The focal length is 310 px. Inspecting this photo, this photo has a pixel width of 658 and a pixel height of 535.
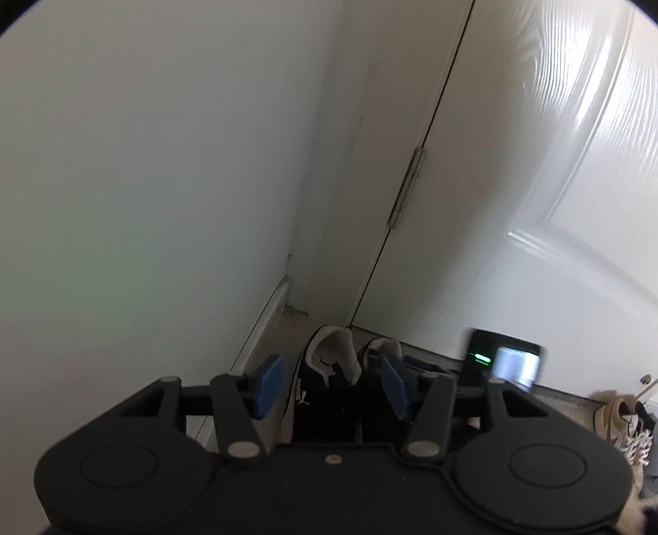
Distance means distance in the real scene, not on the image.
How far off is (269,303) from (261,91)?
1.215 ft

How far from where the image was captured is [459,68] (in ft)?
1.098

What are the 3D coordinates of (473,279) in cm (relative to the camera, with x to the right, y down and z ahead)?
(24.5, -1.5, 50.6)

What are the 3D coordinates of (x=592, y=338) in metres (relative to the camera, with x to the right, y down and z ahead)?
(0.535, 0.104, 0.467)

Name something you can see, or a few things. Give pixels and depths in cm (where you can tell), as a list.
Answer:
- white wall [123, 164]
- lit screen [506, 362]
- white panelled door [534, 164]: 36.9 cm

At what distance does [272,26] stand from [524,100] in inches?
14.10

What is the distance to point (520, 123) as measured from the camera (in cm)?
34.5

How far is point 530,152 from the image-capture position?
362 millimetres

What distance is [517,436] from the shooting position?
2.35 inches

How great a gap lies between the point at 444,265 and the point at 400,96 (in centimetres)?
29.2

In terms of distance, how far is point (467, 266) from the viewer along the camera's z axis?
1.638 feet

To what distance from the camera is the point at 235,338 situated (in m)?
0.509

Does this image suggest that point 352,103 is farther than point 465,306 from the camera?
No

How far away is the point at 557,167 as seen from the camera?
354 mm

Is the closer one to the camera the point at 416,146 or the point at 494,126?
the point at 494,126

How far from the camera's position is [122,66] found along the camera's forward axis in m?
0.162

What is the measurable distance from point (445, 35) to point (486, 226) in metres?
0.311
